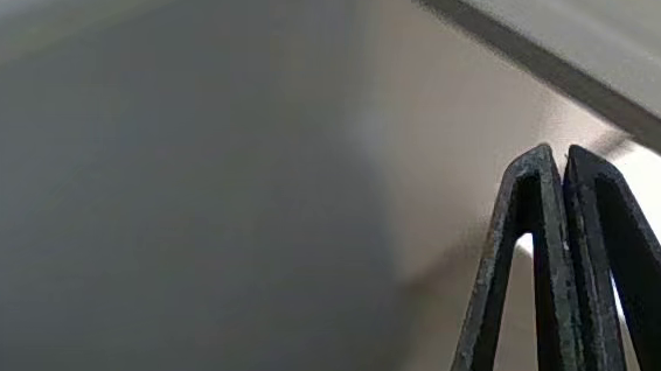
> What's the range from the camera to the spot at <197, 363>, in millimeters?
It's roughly 901 millimeters from the lens.
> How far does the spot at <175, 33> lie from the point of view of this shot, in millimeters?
About 689 millimeters.
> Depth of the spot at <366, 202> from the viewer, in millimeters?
Somewhere near 941 millimeters.
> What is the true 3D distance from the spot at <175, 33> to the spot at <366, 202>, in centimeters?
About 34.0 centimeters apart.
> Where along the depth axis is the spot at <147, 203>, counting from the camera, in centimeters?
About 75.9 centimeters.
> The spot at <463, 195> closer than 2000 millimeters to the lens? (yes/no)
yes
